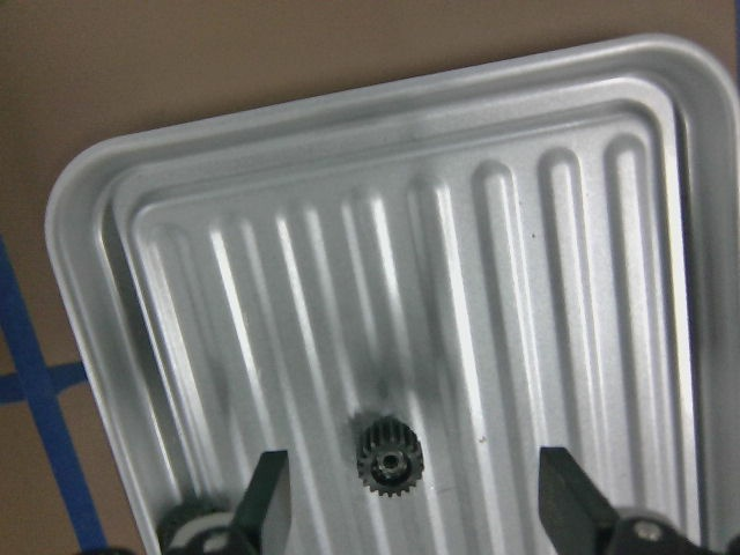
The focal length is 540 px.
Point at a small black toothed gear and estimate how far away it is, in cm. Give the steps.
Pixel: (389, 450)
Edge pixels: (363, 432), (414, 483)
Apparent size = sqrt((414 - 363)^2 + (483 - 432)^2) = 72 px
Physical size: about 2.3 cm
Distance from the camera = focal length * physical size / apparent size = 540 * 2.3 / 72 = 17.2 cm
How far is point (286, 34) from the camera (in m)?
0.154
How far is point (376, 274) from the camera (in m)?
0.169
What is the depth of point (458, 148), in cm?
16.1
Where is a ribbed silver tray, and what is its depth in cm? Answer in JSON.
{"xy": [445, 253], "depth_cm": 16.8}
